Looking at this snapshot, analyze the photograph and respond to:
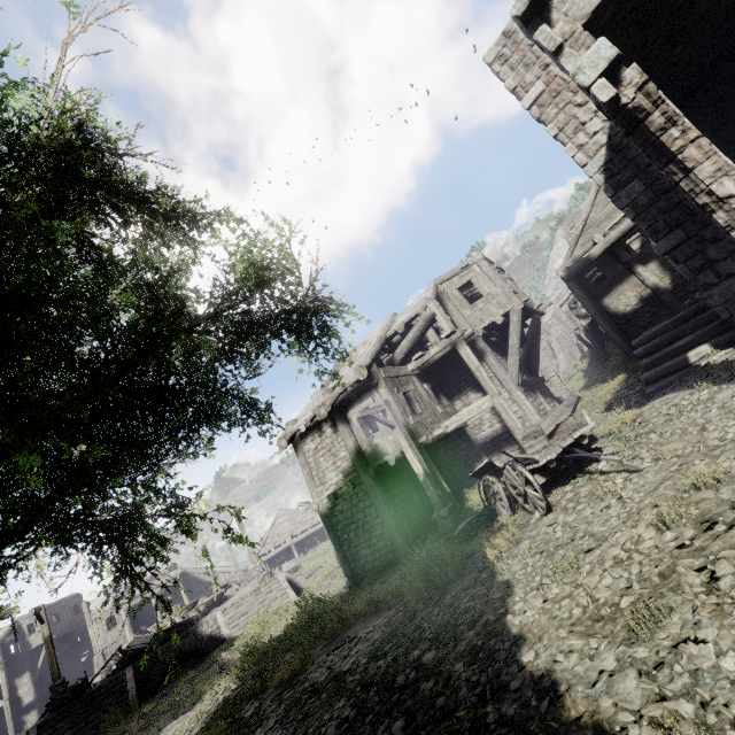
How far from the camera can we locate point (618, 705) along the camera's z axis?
276 centimetres

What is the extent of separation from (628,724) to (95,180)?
6.67 metres

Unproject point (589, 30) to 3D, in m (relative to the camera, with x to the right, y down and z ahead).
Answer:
(3.21, -4.87, 5.31)

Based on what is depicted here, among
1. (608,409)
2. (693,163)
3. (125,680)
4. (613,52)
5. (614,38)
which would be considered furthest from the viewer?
(125,680)

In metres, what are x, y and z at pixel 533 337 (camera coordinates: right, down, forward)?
(7.83, -1.44, 17.34)

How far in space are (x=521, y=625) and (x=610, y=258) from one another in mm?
20820

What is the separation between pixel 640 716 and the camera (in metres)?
2.59

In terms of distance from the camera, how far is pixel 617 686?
2910 millimetres

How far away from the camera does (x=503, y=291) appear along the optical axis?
49.8 ft

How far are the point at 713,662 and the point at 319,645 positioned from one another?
8.85 meters

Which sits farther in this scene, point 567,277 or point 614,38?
point 567,277

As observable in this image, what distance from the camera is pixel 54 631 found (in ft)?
114

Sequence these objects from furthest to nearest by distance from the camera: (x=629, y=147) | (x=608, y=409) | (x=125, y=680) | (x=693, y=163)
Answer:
(x=125, y=680)
(x=608, y=409)
(x=629, y=147)
(x=693, y=163)

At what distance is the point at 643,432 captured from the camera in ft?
25.7

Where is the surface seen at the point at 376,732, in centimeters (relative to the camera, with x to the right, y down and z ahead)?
(10, 433, 437)

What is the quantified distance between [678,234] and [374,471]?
430 inches

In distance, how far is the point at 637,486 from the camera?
18.9 feet

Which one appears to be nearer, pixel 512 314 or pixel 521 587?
pixel 521 587

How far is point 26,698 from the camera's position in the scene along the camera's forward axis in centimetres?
3262

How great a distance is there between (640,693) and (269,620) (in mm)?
19702

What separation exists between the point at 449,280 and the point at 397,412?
23.5ft

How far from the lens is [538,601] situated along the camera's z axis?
4641mm

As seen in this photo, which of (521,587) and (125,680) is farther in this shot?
(125,680)
